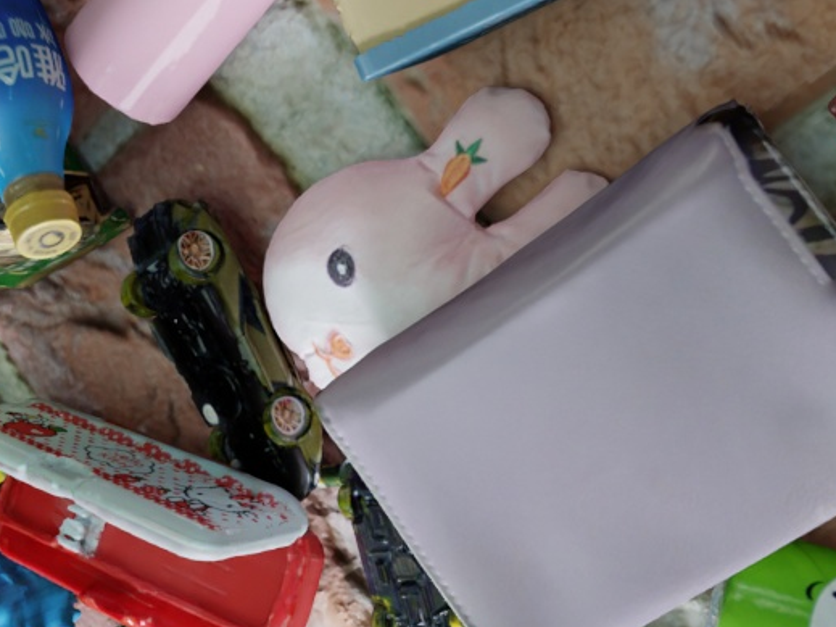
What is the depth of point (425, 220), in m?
0.612
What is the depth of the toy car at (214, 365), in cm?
70.6
